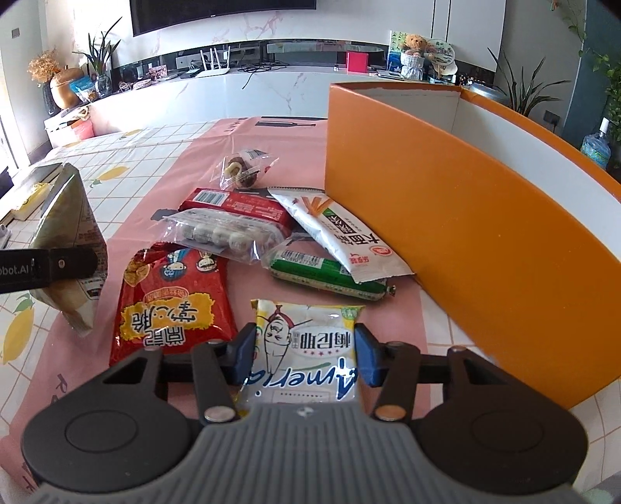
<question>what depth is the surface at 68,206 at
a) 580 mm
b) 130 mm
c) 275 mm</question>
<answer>b)</answer>
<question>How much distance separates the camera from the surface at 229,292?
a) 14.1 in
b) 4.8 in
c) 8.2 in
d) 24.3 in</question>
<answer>c)</answer>
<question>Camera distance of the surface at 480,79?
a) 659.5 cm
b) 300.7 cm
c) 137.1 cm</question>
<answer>c)</answer>
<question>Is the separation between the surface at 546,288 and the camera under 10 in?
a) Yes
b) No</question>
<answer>a)</answer>
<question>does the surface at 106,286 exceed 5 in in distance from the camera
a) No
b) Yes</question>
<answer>b)</answer>
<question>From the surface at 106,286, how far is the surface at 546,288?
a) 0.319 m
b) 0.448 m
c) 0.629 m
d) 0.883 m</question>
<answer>a)</answer>
